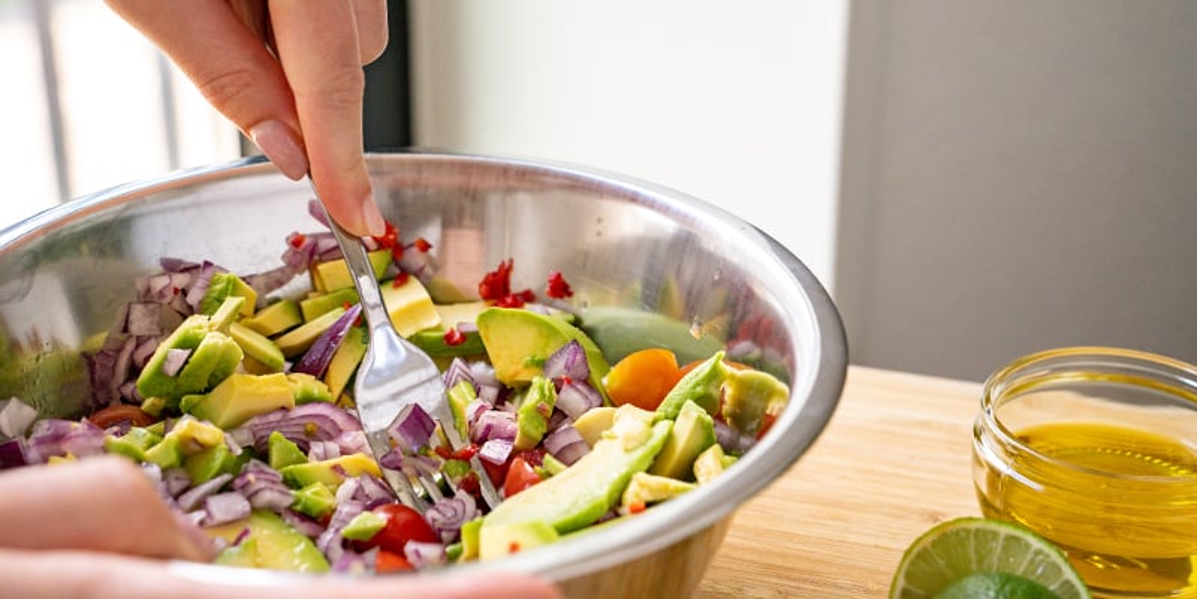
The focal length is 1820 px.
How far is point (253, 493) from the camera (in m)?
0.470
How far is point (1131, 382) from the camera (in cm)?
51.4
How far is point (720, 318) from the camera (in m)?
0.520
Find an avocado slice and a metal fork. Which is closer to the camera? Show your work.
Avocado slice: pixel (582, 482), depth ≈ 45.7 cm
Metal fork: pixel (395, 378), depth ≈ 51.5 cm
Comparison: 45.7 < 51.5
Closer to the camera: avocado slice
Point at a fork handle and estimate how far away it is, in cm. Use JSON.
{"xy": [358, 273], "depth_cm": 52.1}
